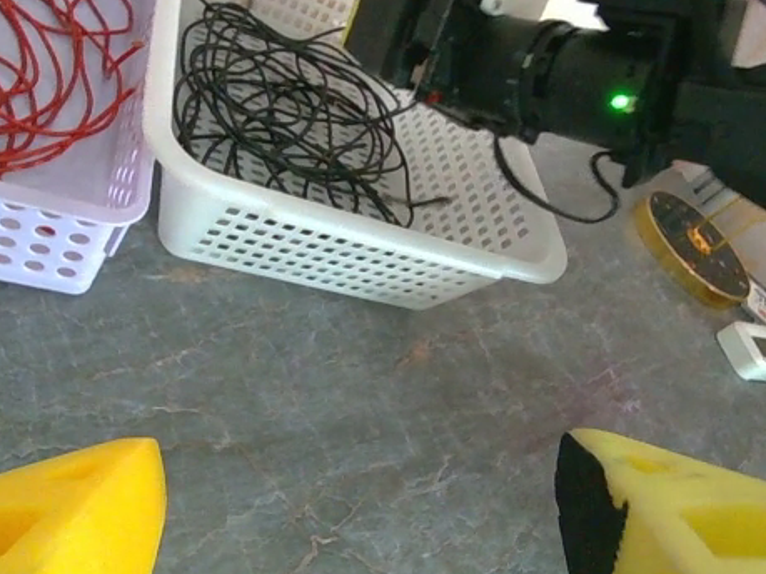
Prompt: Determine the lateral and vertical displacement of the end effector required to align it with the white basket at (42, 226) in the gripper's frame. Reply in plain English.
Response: Move the gripper 143 mm to the left and 57 mm down.

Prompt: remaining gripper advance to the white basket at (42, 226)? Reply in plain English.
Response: Roughly 192 mm.

